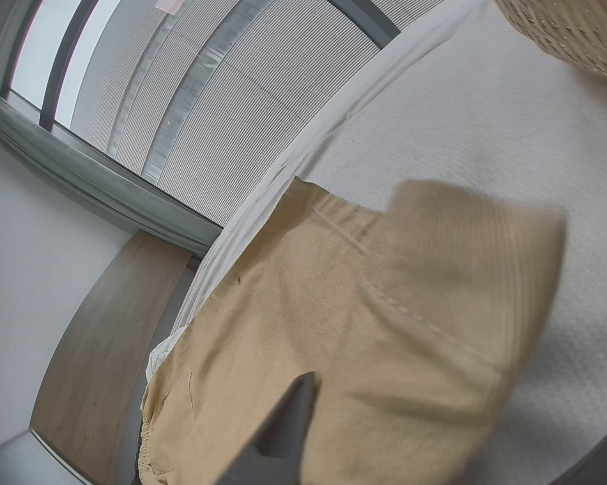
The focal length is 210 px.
Prompt: Compare the spot at (516, 204) with the spot at (386, 96): which one is closer to the camera?
[A] the spot at (386, 96)
[B] the spot at (516, 204)
Response: B

Prompt: Compare the spot at (140, 220) with the spot at (502, 136): which one is closer to the camera?
[A] the spot at (140, 220)
[B] the spot at (502, 136)
Response: B

Prompt: Compare the spot at (321, 85) with the spot at (480, 170): which one is closer to the camera?
[A] the spot at (321, 85)
[B] the spot at (480, 170)
Response: B

Prompt: Does the spot at (434, 207) fall at a range of less than 51 mm from the camera?
[A] No
[B] Yes
Response: A

